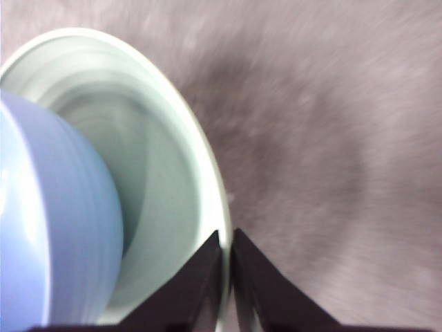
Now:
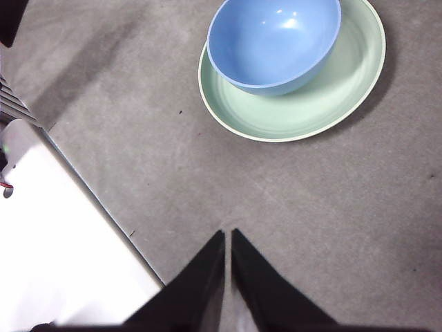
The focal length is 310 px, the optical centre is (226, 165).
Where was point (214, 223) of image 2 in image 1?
out of view
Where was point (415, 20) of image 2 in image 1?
[300, 98]
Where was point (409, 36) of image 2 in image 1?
[301, 125]
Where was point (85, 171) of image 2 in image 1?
out of view
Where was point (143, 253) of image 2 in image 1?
out of view
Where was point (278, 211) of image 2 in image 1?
out of view
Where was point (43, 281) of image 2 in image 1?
out of view
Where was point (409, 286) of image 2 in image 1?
out of view
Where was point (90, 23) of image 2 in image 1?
out of view
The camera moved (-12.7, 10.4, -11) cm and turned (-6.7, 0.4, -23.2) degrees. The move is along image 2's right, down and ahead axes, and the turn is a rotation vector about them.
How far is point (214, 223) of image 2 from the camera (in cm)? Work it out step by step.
Match in image 1: out of view, so can't triangulate
Depth by eye ≈ 33.6 cm
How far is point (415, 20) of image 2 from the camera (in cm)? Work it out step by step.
Match in image 1: (300, 98)
Lens distortion: small
Corrected for the turn = (300, 98) rotated by (6.7, -0.4, 23.2) degrees = (328, 96)
Shift in x = 328 - 415 = -87 px
Pixels from centre = 328 - 226 = 102 px
Depth = (focal length * move right - pixels from centre * move ahead) / shift = (310 * (-12.7) - 102 * (-11)) / (-87) = (-3937 - (-1122)) / (-87) = -2815 / (-87) = 32.4 cm
